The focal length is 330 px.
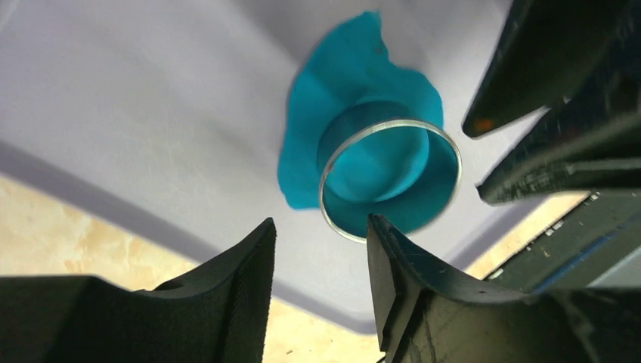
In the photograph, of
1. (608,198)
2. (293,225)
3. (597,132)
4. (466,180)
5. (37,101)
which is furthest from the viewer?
(608,198)

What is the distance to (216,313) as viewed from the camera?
54 millimetres

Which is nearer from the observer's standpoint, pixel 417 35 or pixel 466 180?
pixel 417 35

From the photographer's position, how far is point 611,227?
0.30 m

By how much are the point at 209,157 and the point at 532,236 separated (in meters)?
0.27

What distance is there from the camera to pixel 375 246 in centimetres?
12.3

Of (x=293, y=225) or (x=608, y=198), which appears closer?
(x=293, y=225)

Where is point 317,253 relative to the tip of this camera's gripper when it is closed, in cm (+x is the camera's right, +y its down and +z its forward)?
(-0.6, 3.0, 7.5)

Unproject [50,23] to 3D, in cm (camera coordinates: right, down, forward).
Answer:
(-10.9, -6.3, 12.8)

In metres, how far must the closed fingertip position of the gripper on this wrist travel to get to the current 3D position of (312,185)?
0.05

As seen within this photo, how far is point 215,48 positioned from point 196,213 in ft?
0.29

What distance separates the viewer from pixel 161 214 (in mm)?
180

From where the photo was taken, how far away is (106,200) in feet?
0.55

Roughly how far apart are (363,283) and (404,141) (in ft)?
0.39

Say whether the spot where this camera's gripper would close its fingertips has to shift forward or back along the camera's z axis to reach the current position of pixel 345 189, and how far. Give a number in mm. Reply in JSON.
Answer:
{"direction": "forward", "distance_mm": 50}

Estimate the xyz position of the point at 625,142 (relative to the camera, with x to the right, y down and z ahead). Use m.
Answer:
(0.080, -0.010, 0.086)

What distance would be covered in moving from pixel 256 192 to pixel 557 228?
26.6 cm

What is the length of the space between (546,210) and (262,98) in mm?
250

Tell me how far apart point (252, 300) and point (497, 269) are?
279 mm

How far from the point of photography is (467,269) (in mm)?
283

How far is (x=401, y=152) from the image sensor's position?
19.5 cm

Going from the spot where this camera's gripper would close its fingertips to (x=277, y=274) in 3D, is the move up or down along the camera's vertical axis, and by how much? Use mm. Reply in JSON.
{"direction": "down", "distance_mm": 45}

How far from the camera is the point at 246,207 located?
19.2cm

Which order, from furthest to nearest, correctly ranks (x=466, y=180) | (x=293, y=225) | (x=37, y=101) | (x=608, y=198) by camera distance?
(x=608, y=198), (x=466, y=180), (x=293, y=225), (x=37, y=101)

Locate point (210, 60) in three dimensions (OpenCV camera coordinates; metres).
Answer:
(-0.053, -0.055, 0.149)

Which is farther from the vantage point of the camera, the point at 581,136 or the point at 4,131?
the point at 4,131

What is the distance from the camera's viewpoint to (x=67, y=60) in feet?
0.44
